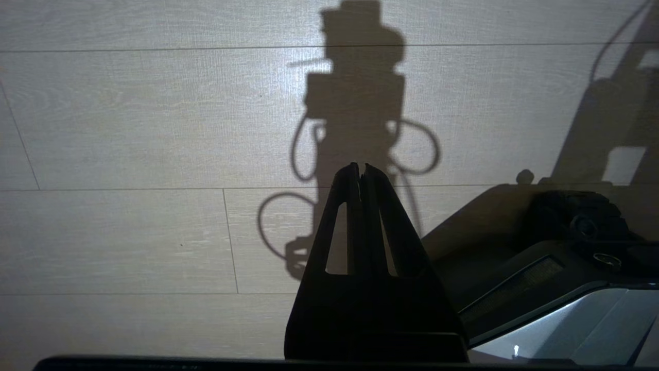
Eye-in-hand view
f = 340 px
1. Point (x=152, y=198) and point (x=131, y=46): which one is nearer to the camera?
point (x=131, y=46)
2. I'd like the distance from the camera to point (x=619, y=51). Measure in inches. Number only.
17.2
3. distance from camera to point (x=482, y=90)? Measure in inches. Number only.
18.0
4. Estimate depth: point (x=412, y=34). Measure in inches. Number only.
17.0
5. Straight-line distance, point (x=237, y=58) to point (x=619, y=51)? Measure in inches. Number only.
19.9
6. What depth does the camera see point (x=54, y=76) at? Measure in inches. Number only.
17.8
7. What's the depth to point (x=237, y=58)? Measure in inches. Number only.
17.4
